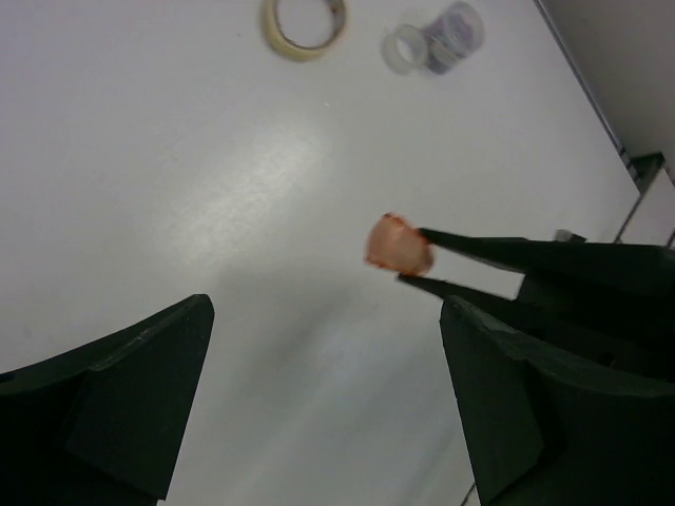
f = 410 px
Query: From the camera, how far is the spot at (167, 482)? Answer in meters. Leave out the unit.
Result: 0.113
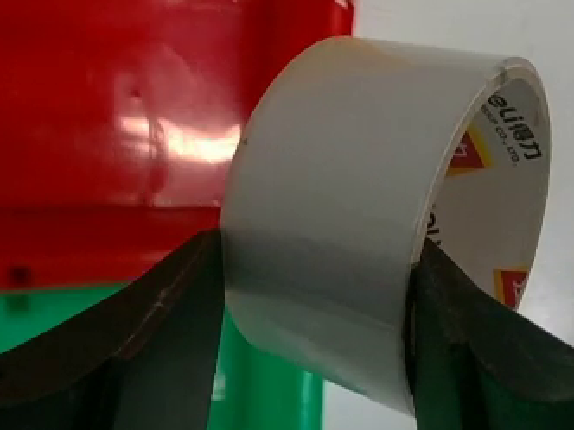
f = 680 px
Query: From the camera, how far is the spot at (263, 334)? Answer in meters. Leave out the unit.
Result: 0.150
